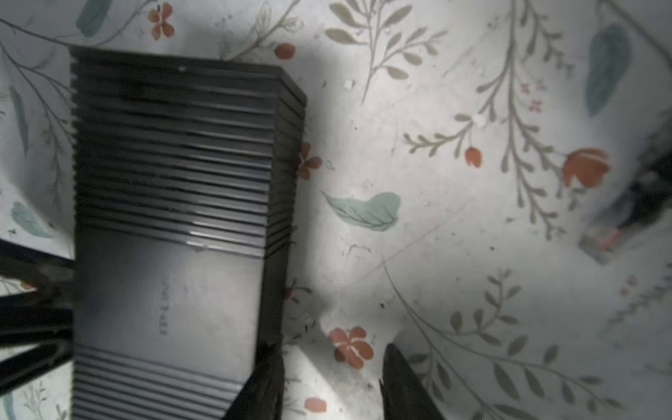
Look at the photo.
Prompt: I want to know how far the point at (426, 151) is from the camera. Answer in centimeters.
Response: Roughly 9 centimetres.

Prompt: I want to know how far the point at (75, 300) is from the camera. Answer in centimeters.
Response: Roughly 9 centimetres.

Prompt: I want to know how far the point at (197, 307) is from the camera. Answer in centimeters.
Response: Roughly 8 centimetres.

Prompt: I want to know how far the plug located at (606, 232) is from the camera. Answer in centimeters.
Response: Roughly 8 centimetres.

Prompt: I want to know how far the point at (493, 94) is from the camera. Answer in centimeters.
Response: Roughly 8 centimetres.

